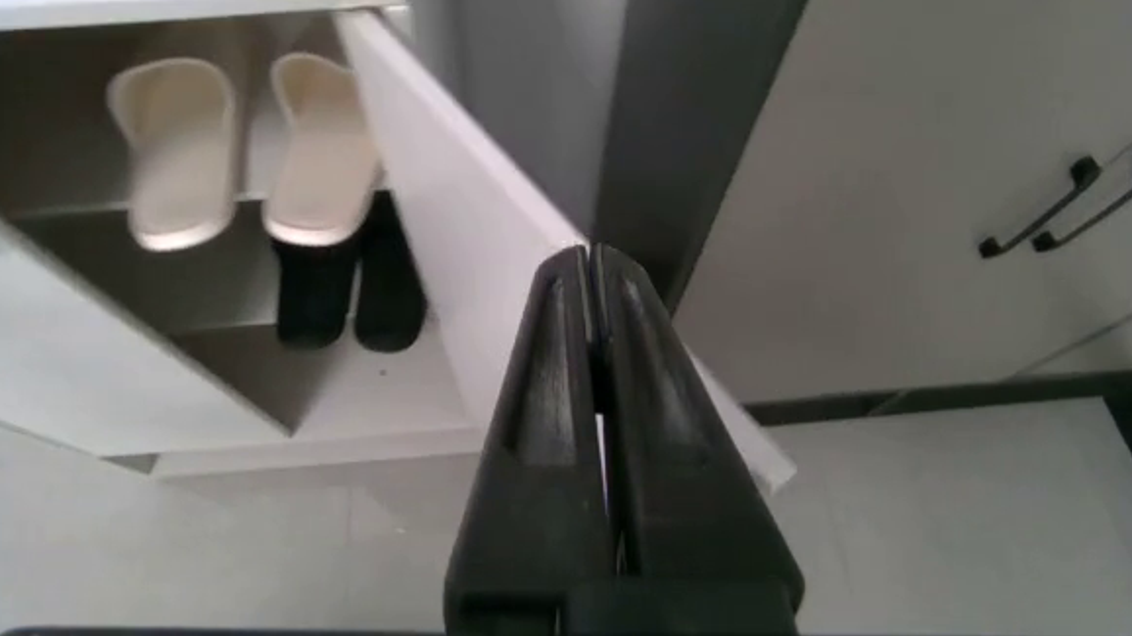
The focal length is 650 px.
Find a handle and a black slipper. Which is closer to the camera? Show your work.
Handle: pixel (1084, 173), depth ≈ 48.7 cm
Black slipper: pixel (318, 267), depth ≈ 74.7 cm
Comparison: 48.7 < 74.7
Closer: handle
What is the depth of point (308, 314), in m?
0.729
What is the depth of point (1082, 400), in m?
1.112
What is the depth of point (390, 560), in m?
1.016
